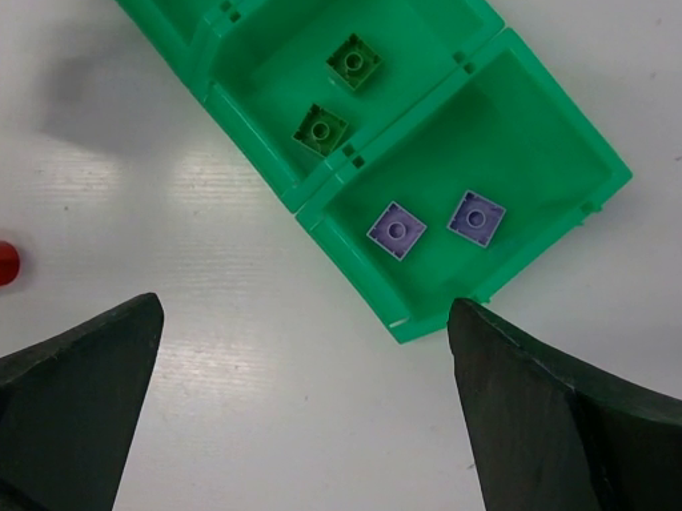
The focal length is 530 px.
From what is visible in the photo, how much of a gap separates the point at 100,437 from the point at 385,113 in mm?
256

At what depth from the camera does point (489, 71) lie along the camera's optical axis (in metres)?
0.353

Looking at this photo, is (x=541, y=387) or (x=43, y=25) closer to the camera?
(x=541, y=387)

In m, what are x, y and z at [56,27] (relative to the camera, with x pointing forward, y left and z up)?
(0.404, 0.228, 0.183)

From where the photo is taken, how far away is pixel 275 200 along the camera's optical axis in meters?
0.404

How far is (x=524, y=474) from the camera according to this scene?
94 millimetres

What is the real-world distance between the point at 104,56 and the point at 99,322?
361 mm

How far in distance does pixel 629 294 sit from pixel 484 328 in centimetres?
33.4

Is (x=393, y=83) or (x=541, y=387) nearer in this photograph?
(x=541, y=387)

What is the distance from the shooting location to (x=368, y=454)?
1.348ft

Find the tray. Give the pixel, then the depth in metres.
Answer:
(564,101), 0.318 metres

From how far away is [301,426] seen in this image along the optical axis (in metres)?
0.412

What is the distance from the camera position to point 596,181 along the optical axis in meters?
0.327

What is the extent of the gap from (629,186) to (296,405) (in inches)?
11.85

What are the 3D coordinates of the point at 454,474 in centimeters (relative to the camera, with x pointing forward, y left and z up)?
(40.9, -8.7, -16.8)

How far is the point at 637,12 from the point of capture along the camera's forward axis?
0.389 m

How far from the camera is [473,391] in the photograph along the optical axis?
0.125m

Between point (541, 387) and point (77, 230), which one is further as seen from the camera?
point (77, 230)
